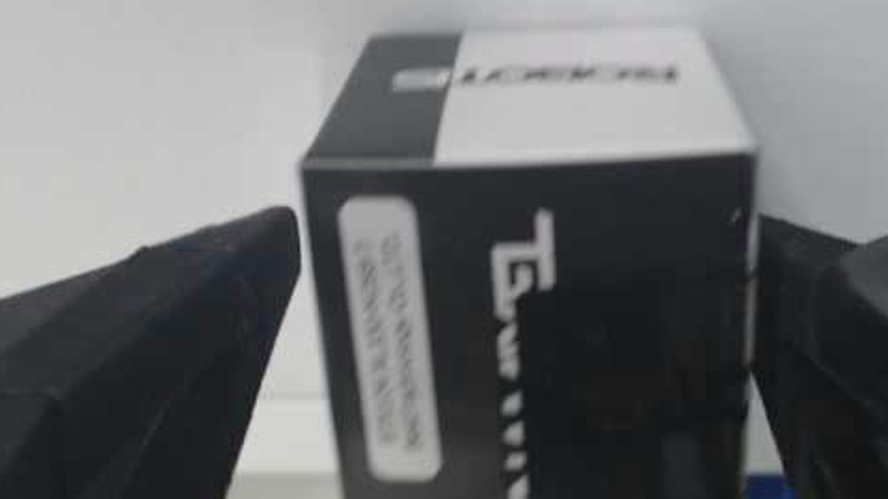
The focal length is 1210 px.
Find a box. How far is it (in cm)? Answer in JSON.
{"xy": [527, 196], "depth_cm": 12.5}
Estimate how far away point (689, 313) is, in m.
0.139
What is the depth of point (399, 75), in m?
0.153
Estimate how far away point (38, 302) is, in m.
0.107
